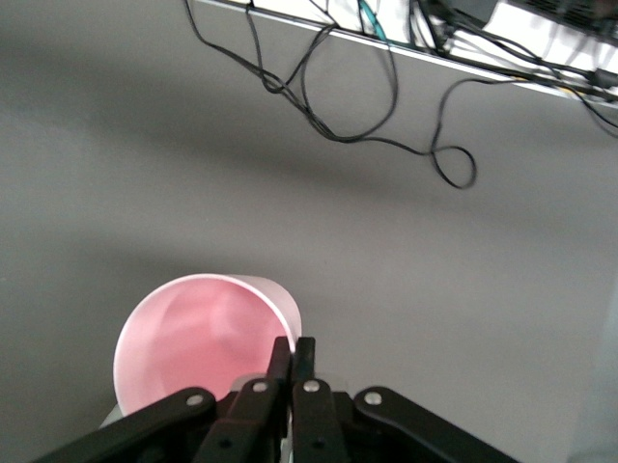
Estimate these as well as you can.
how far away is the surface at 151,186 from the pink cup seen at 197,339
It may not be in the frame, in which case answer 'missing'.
About 343 mm
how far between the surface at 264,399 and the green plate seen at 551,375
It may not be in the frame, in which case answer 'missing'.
missing
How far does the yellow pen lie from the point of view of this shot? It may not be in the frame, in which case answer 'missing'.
missing
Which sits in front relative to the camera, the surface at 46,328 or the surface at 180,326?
The surface at 180,326
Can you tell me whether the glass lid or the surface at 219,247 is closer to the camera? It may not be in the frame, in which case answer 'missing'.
missing
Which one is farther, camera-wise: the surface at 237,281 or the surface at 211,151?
The surface at 211,151
